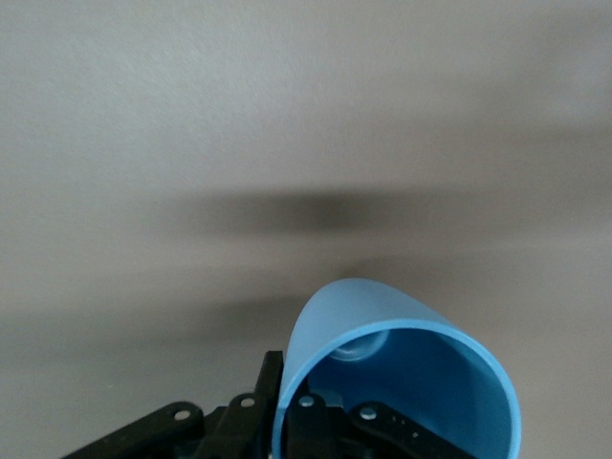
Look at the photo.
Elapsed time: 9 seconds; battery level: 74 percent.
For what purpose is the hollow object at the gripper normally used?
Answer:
Holding drinks
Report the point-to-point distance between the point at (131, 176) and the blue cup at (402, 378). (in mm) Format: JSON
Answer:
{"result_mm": 211}
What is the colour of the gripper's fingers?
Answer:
Black
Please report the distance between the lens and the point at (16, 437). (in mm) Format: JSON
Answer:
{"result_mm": 280}
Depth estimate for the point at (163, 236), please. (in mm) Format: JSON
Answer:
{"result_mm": 256}
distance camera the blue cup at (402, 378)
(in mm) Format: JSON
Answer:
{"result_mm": 201}
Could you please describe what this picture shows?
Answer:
A black robotic gripper is at the rim of a light blue cup, in front of a plain, greyish surface with blurred shadows or reflections.
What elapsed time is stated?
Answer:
9 seconds
